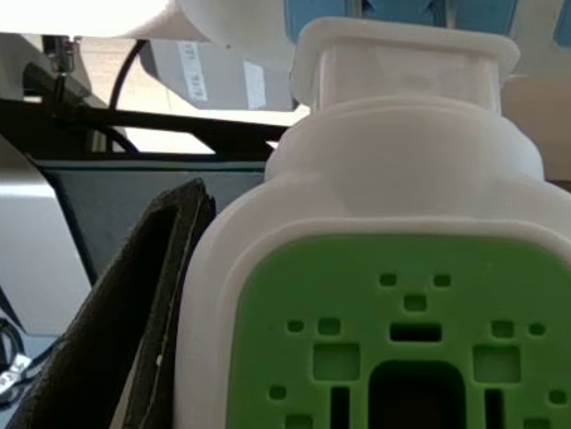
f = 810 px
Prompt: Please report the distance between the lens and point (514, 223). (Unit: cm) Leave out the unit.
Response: 9.1

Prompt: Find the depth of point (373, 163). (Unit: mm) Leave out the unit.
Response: 97

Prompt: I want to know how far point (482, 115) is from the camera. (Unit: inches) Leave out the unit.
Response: 4.0

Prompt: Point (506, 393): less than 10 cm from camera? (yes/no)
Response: yes

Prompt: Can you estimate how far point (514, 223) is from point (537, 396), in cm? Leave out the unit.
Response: 2.0

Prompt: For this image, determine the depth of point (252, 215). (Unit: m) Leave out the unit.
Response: 0.096

